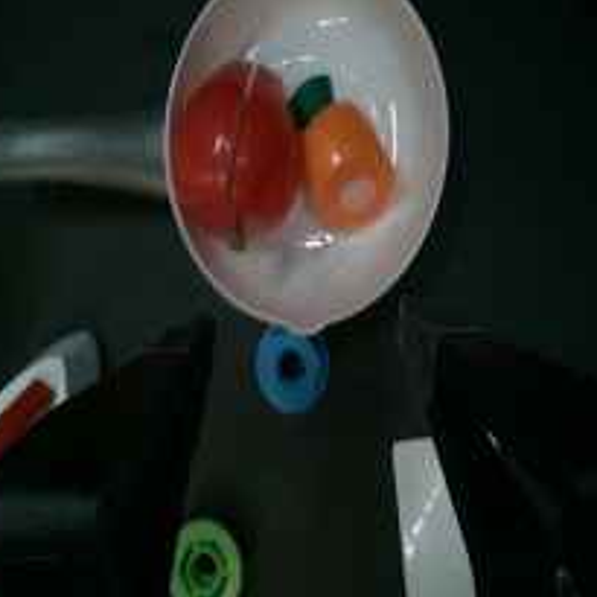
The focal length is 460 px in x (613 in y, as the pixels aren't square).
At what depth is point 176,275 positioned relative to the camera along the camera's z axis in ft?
0.675

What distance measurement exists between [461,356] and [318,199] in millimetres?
82

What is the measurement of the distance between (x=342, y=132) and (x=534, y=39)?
0.328ft

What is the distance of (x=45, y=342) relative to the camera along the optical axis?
209 millimetres

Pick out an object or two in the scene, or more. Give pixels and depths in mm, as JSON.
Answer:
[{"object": "white scoop-shaped bowl", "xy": [391, 33], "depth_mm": 177}]

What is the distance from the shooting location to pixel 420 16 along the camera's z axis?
0.657 ft

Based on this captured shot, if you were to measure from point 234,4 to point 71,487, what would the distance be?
0.148 metres

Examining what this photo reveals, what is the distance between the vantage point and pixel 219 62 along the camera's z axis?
0.588ft

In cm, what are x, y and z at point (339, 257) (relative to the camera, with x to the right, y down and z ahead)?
(1.7, -1.3, 19.6)

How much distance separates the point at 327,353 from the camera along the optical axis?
0.648 ft

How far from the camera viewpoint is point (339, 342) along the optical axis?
0.662 feet

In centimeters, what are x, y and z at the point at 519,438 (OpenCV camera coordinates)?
(4.1, 1.9, 8.6)

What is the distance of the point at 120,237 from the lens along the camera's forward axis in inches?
8.15

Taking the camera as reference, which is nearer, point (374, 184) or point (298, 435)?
point (374, 184)

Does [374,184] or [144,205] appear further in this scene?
[144,205]

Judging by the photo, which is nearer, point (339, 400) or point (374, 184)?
point (374, 184)

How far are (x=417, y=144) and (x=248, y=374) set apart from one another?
0.103m

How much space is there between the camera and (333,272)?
19.5 cm
